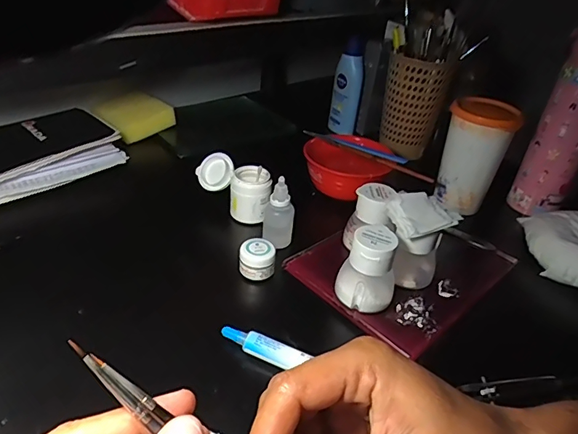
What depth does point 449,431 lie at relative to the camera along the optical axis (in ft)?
0.63

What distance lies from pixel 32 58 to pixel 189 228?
0.906 ft

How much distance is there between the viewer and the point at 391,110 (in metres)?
0.64

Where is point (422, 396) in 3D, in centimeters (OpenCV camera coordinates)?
(5.9, 7.9, 20.0)

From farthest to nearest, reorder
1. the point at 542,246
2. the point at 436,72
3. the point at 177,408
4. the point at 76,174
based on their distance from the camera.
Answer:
the point at 436,72, the point at 76,174, the point at 542,246, the point at 177,408

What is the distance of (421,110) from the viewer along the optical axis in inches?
24.30

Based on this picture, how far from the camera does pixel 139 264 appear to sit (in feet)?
1.78

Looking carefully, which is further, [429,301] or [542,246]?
[542,246]

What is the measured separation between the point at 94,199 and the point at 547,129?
0.52m

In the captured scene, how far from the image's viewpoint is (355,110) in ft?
2.30

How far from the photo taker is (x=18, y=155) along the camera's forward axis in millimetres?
580

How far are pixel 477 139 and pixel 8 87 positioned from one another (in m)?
0.55

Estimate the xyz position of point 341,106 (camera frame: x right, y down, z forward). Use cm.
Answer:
(8.0, -17.0, 70.1)

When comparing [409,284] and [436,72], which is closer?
[409,284]

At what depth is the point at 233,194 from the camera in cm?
49.2

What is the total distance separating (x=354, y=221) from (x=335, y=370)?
255 millimetres

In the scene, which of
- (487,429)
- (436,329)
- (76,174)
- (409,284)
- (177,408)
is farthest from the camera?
(76,174)

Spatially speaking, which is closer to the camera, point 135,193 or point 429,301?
point 429,301

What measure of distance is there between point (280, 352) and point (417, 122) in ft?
1.35

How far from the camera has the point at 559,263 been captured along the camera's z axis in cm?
44.9

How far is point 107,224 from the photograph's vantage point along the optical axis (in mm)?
532

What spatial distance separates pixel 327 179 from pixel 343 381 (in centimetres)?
34.1

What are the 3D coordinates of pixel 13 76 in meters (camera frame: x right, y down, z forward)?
(-0.331, -0.169, 0.549)
